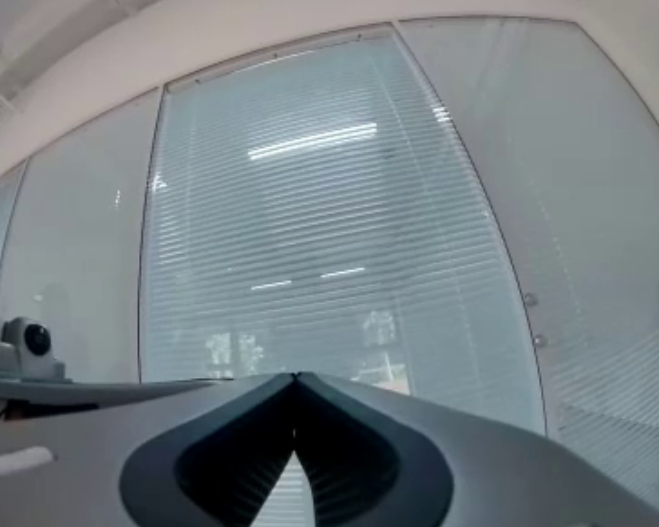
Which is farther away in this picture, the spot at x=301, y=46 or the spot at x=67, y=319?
the spot at x=301, y=46
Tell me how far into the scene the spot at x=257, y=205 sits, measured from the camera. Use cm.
77.4 centimetres
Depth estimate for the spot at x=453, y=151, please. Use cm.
76.8 centimetres
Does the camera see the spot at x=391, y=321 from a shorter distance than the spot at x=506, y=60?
yep
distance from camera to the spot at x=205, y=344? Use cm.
69.1 centimetres
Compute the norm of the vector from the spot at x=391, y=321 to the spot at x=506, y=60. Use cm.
109.0 centimetres
